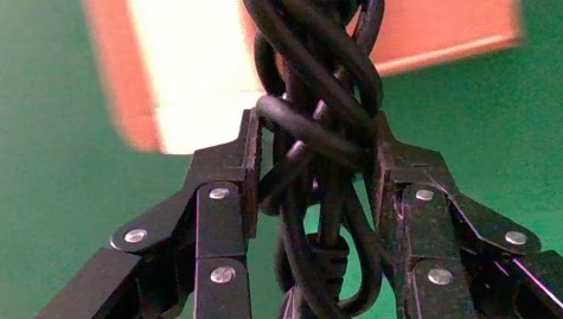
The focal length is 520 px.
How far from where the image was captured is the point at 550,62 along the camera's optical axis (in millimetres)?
344

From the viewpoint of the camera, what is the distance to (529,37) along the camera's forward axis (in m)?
0.346

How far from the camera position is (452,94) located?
37.8 cm

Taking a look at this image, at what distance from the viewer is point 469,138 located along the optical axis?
0.380 metres

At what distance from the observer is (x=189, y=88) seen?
18.57 inches

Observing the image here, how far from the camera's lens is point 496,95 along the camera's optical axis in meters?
0.364

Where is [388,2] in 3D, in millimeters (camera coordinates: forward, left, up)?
(382, -81, 118)

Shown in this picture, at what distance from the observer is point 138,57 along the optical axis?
51.6cm

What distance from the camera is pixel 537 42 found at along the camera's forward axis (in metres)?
0.344

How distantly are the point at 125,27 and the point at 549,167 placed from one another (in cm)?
40.6

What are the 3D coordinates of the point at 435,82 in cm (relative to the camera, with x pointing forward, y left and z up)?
(38.1, -11.5, 5.8)

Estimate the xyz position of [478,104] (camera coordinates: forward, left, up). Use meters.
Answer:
(0.371, -0.143, 0.040)

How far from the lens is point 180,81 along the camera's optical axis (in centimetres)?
47.9
